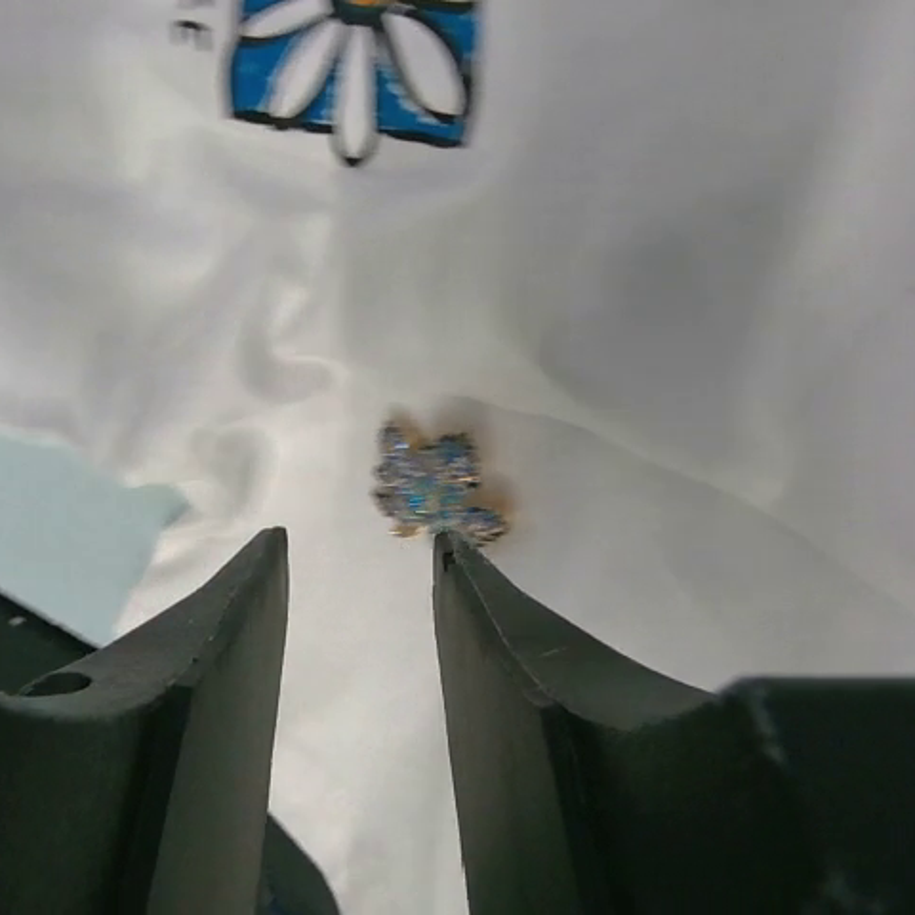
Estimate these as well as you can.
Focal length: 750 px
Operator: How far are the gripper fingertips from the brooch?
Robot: 5.1cm
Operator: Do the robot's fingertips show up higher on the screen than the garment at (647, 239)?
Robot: no
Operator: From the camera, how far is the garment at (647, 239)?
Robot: 15.1cm
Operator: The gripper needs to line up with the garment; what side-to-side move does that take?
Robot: 5.9cm to the right
